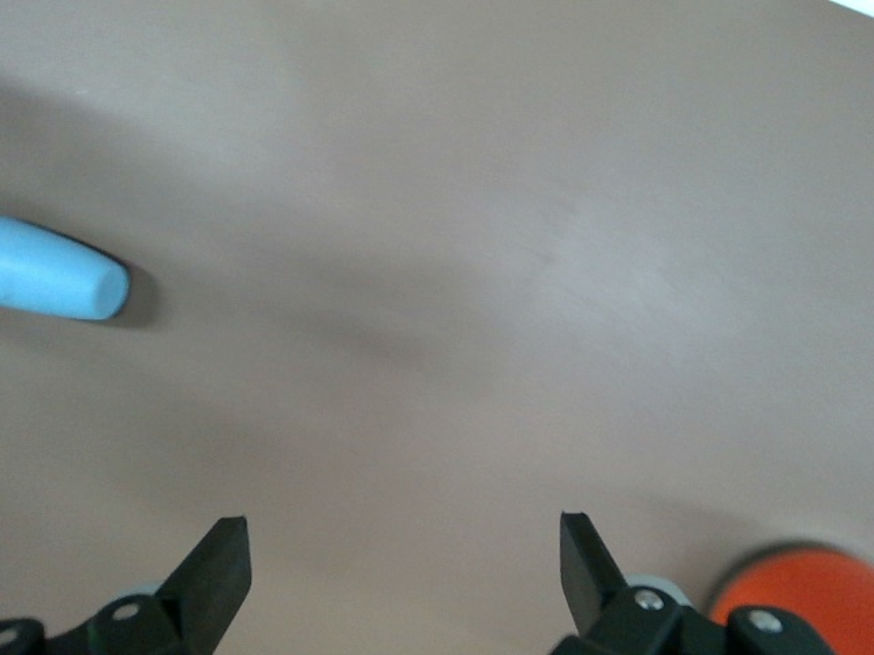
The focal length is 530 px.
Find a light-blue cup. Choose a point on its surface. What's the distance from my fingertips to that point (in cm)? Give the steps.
Where the fingertips would meet: at (405, 521), depth ≈ 16.4 cm
Light-blue cup: at (52, 276), depth ≈ 43.7 cm
Forward = object depth - fingertip depth = 43.7 - 16.4 = 27.3 cm
Right of the fingertips ≈ -31.3 cm
Down from the fingertips ≈ -10.4 cm
Distance = √(forward² + right² + down²) = √(27.3² + (-31.3)² + (-10.4)²) = 42.8 cm
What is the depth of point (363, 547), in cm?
51.5
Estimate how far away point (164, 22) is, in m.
0.467
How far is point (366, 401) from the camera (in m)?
0.497
